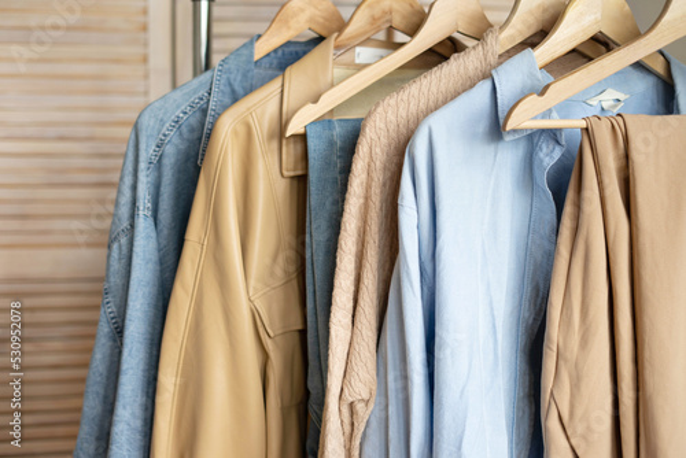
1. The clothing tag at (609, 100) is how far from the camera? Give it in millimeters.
roughly 697 millimetres
